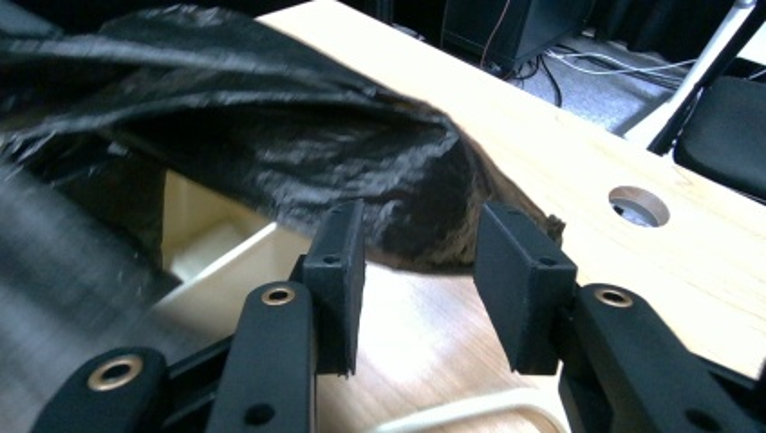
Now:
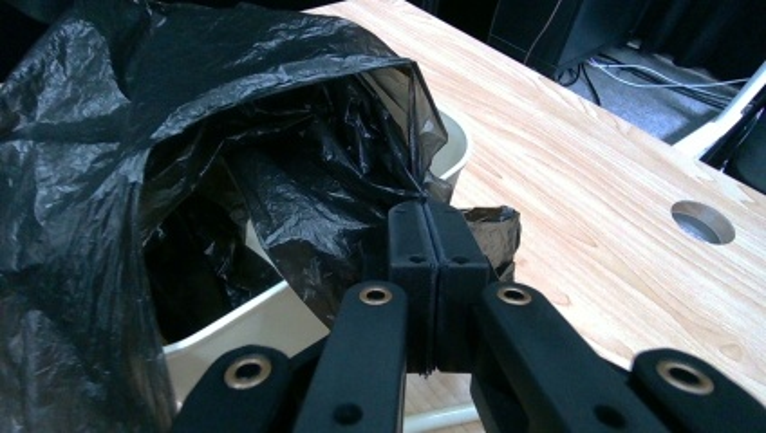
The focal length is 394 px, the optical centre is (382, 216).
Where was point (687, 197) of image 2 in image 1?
[625, 183]
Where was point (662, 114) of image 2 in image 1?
[620, 99]
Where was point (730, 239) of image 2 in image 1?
[666, 220]
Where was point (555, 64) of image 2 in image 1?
[513, 57]
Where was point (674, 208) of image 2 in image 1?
[612, 194]
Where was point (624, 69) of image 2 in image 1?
[581, 58]
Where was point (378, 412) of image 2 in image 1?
on the gripper
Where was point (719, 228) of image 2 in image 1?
[656, 210]
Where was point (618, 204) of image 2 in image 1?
[558, 195]
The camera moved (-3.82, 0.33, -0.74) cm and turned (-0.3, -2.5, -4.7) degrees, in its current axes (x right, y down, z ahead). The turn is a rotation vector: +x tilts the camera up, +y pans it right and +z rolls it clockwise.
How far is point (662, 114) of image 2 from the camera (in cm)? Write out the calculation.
In image 1: (620, 99)
Lens distortion: small
Without the rotation = (620, 99) rotated by (0.3, 2.5, 4.7) degrees = (654, 115)
Parallax in x = 654 - 662 = -8 px, too small to triangulate
Estimated depth: about 155.8 cm
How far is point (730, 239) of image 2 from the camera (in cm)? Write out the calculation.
In image 1: (666, 220)
Lens distortion: small
Without the rotation = (666, 220) rotated by (0.3, 2.5, 4.7) degrees = (692, 243)
Parallax in x = 692 - 730 = -38 px
Pixels from centre = 692 - 382 = 310 px
Depth = (focal length * move right - pixels from centre * move ahead) / parallax = (394 * (-3.82) - 310 * (-0.74)) / (-38) = (-1505.08 - (-229.4)) / (-38) = -1275.68 / (-38) = 33.6 cm
